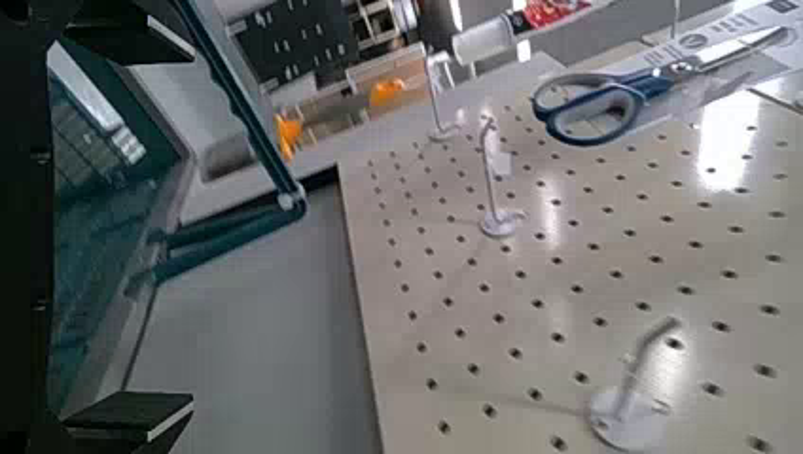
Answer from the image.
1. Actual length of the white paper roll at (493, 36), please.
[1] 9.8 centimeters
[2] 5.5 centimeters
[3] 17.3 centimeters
2
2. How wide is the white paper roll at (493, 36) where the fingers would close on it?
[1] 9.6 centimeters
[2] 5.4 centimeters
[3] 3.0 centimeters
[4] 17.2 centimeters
3
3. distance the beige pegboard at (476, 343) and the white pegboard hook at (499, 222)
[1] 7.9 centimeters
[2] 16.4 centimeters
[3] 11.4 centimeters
3
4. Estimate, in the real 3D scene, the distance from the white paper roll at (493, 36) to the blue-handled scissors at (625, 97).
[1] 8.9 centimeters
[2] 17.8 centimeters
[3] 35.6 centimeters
2
